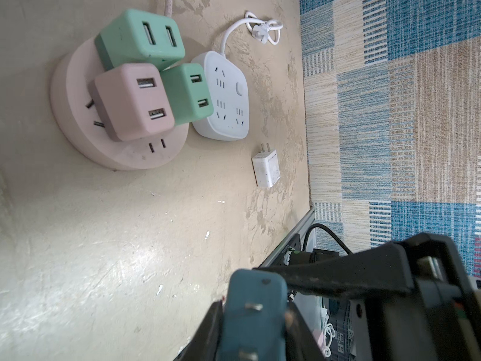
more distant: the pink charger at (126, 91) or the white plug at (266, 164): The white plug
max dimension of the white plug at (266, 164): 3.5 inches
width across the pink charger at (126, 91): 2.0 inches
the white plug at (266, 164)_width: 2.0 inches
